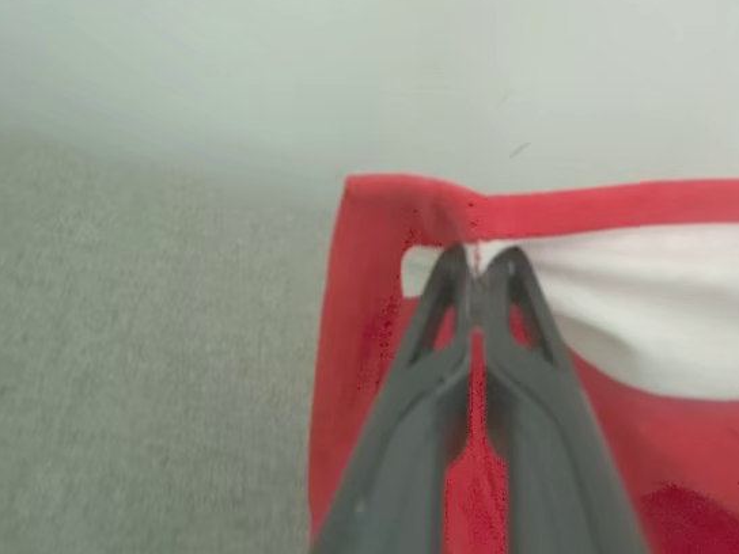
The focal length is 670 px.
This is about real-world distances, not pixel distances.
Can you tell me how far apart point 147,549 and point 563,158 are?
41.2 cm

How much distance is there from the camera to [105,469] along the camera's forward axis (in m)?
0.204

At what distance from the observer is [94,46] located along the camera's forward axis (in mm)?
420

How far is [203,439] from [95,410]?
0.033 m

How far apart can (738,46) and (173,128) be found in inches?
16.09

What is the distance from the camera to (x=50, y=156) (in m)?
0.306

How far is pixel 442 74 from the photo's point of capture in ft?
1.461

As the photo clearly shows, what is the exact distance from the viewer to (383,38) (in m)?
0.427

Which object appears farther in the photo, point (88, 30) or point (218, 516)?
point (88, 30)

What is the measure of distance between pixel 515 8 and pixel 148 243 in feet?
0.922

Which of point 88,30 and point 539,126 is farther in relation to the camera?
point 539,126

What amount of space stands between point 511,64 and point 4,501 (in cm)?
38.2

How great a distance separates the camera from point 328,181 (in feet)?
1.631

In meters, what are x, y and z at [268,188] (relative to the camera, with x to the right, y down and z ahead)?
(-0.072, -0.066, 0.497)

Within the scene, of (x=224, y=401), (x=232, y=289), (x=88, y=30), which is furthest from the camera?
(x=88, y=30)

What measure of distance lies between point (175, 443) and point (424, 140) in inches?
12.58

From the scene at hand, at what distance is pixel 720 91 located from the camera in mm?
469

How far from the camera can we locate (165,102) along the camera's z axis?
44.7 cm

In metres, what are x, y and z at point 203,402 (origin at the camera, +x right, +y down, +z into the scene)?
(-0.054, 0.042, 0.232)

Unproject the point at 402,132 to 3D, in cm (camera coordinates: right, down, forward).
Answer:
(2.5, -10.5, 47.4)

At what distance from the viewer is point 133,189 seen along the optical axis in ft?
1.012

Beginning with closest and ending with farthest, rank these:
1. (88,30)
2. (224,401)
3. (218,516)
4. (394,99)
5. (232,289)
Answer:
(218,516), (224,401), (232,289), (88,30), (394,99)

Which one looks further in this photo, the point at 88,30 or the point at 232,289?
the point at 88,30
